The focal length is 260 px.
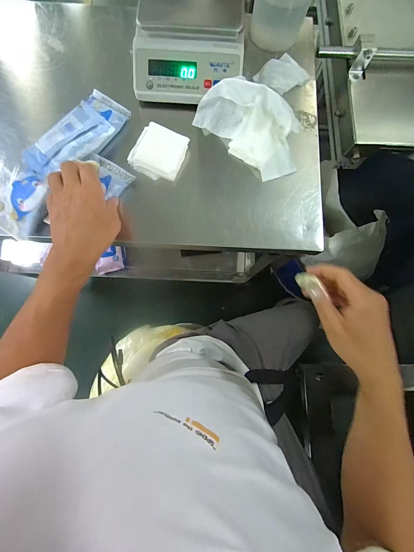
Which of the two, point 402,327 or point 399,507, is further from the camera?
point 402,327

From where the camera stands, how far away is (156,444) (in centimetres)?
20.7

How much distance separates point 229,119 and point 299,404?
1104 mm

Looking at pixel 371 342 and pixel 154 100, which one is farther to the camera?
pixel 154 100

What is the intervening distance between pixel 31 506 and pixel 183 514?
8.6cm

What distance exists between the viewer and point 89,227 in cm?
34.2

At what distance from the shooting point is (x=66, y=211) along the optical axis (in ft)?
1.14

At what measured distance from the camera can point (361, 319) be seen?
1.032 ft

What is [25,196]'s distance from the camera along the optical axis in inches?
16.36

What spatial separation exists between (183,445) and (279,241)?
0.32 metres

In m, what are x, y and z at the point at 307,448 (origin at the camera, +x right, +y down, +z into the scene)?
(0.388, 0.657, 1.064)

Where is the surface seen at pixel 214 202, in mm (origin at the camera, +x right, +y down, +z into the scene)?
(13, -127, 435)

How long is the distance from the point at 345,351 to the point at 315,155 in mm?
338

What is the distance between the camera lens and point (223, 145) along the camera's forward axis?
455 mm

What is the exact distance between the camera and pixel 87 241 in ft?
1.11

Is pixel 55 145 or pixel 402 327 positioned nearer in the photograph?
pixel 55 145

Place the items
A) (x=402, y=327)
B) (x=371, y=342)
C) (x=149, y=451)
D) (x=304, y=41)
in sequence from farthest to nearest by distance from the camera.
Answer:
(x=402, y=327) > (x=304, y=41) > (x=371, y=342) > (x=149, y=451)

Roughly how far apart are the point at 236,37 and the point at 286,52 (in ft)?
0.45

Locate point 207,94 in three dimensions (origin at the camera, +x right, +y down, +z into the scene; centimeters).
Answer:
(0.1, -31.3, 42.6)

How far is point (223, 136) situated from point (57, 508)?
1.621 feet

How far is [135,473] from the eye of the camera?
18.2 centimetres

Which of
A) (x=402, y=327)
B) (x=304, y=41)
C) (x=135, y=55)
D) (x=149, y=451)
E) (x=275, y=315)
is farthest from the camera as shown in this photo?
(x=402, y=327)

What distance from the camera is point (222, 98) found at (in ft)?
1.42
